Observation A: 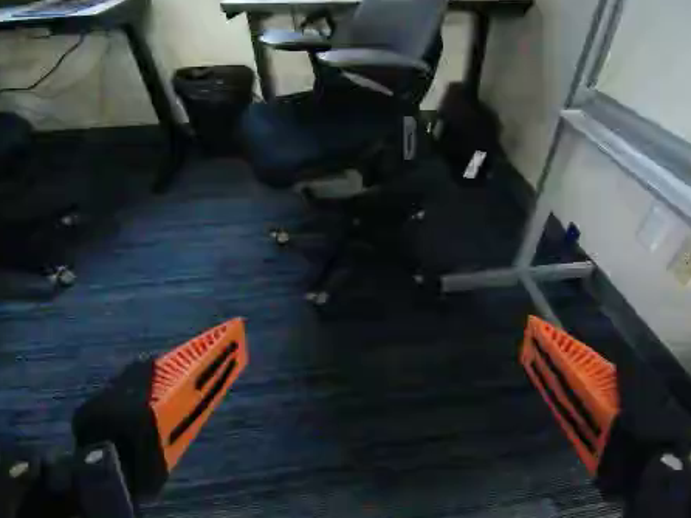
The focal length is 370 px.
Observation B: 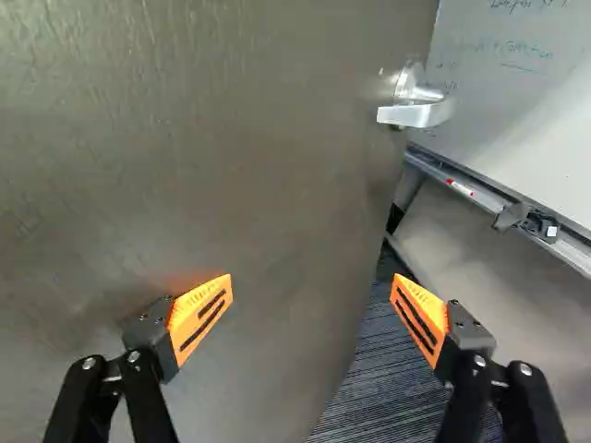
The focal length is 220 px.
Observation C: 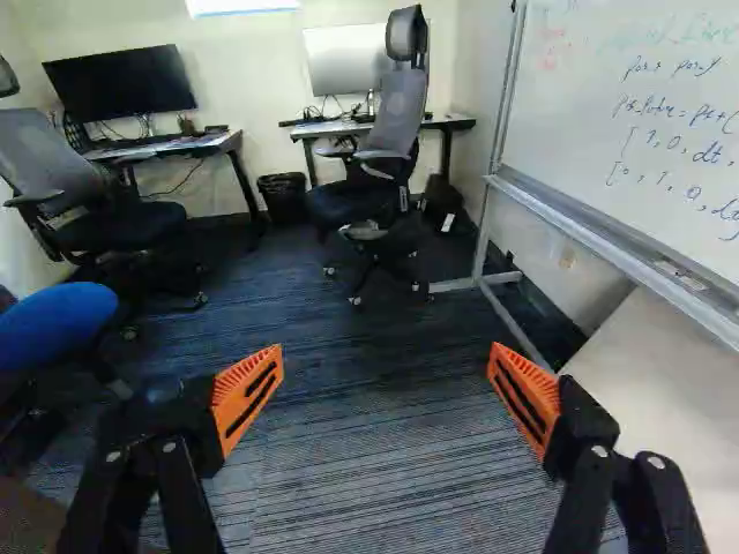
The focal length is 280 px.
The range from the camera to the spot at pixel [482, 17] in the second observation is 0.68 m.
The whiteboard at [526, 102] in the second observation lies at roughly 0.60 m from the camera.
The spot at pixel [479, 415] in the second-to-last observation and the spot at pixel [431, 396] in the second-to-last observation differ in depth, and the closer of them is the spot at pixel [479, 415] in the second-to-last observation.
